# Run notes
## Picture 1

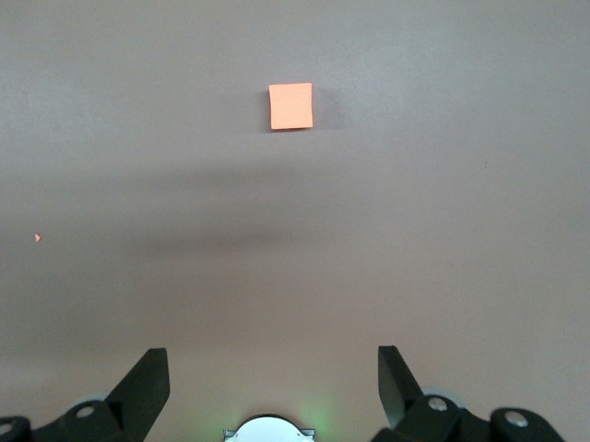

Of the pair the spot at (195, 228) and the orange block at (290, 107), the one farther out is the spot at (195, 228).
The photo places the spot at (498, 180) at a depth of 573 millimetres.
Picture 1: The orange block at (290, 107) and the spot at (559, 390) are 731 millimetres apart.
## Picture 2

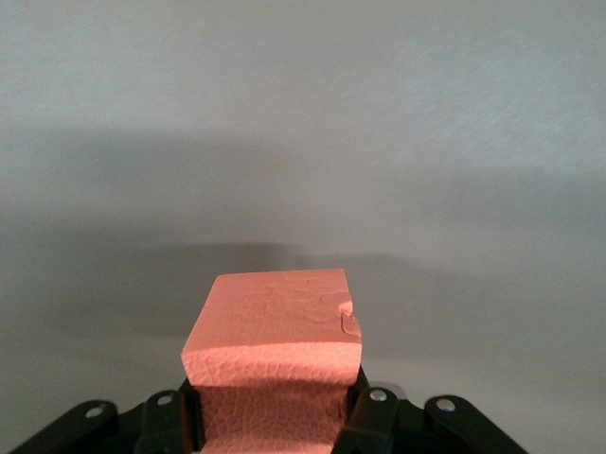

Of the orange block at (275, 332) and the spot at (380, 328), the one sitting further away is the spot at (380, 328).
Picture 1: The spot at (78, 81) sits 546 millimetres from the camera.
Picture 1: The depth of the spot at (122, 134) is 568 millimetres.
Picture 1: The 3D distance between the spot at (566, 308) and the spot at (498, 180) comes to 278 millimetres.
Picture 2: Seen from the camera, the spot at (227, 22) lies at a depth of 204 millimetres.
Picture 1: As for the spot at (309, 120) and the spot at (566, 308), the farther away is the spot at (566, 308).
